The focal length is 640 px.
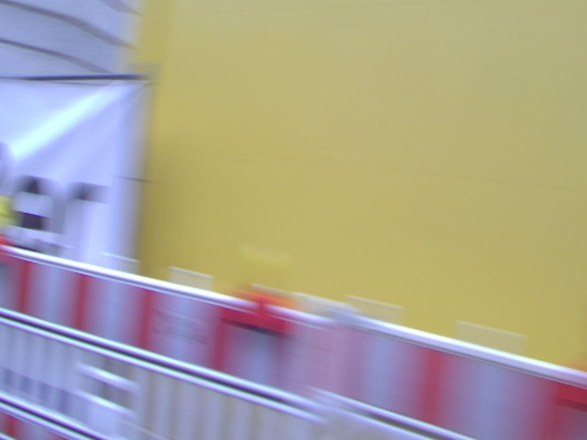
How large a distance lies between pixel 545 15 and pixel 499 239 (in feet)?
2.67

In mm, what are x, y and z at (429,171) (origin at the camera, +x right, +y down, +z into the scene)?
(542, -188, 2528)

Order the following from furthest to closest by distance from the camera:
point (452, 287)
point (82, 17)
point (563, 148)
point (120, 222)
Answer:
point (82, 17), point (120, 222), point (452, 287), point (563, 148)

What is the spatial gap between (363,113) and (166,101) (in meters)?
1.17

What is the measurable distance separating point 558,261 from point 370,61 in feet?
3.56

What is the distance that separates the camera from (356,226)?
8.77ft

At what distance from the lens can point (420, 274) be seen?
8.23ft

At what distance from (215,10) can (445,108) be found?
52.1 inches

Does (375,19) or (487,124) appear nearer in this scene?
(487,124)

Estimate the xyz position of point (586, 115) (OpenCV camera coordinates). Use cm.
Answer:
(104, -36, 224)

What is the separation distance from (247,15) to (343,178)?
0.93 metres

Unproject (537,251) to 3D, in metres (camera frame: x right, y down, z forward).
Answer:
(0.88, 0.11, 2.29)

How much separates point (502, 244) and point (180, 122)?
5.62 ft

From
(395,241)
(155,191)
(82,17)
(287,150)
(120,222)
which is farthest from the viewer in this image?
(82,17)

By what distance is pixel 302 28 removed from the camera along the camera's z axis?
287 centimetres

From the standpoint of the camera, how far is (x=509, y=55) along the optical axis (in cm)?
238

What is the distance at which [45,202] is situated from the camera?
3260mm

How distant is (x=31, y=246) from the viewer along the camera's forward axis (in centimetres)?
336

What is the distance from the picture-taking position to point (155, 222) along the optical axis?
334cm

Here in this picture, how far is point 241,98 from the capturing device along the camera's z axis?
3.04m

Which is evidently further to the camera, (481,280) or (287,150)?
(287,150)

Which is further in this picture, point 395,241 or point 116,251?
point 116,251

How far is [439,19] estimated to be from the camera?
8.31ft
